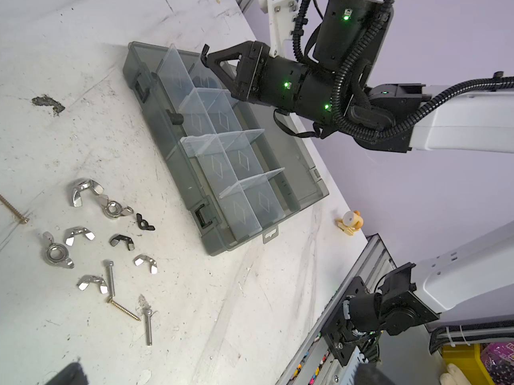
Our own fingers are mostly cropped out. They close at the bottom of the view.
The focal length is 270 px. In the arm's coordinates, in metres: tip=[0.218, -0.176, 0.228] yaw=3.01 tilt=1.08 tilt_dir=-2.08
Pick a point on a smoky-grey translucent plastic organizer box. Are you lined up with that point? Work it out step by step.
Smoky-grey translucent plastic organizer box: at (179, 164)
Spot straight below the gripper: (88, 383)
Gap right in the image: about 0.054 m
Gap up in the image: about 0.242 m
Image right, in the arm's axes = (cos(yaw), sin(yaw)) = (cos(3.01), sin(3.01)) = (-0.991, 0.131)
Image up, in the arm's axes = (-sin(yaw), cos(yaw)) = (-0.131, -0.991)
Move = gap right * image right + gap up * image up = 0.054 * (-0.991, 0.131) + 0.242 * (-0.131, -0.991) = (-0.085, -0.233) m
Target = tip + move = (0.218, -0.176) + (-0.085, -0.233) = (0.133, -0.409) m
Distance to move = sqrt((-0.085)^2 + (-0.233)^2) = 0.248 m
Lined up (within 0.02 m)? 0.248 >= 0.02, so no
